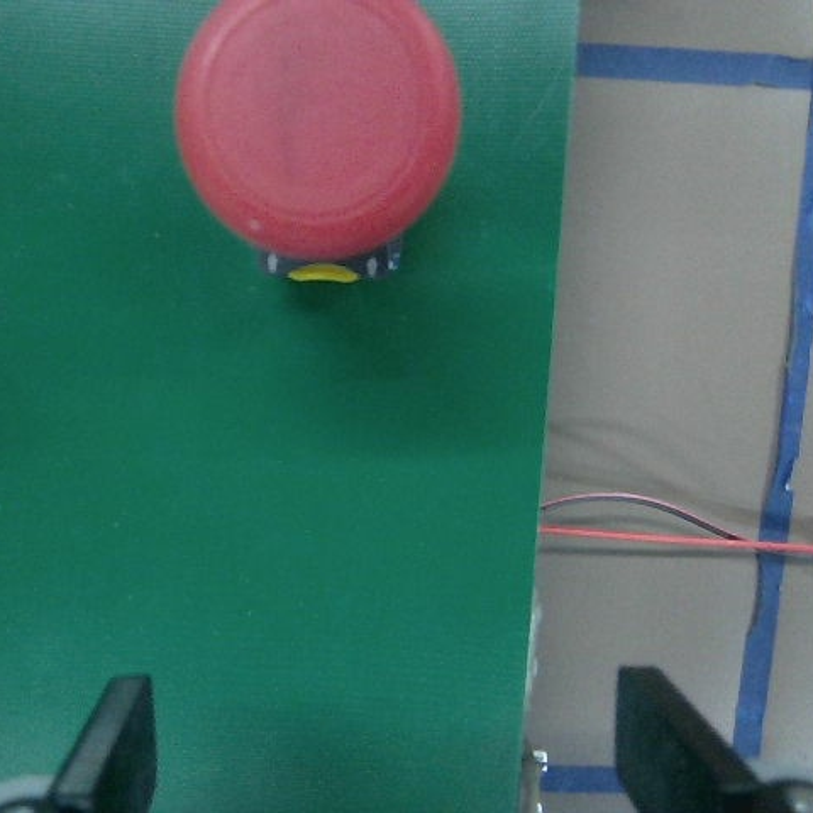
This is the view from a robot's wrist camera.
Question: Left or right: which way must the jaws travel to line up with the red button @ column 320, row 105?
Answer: left

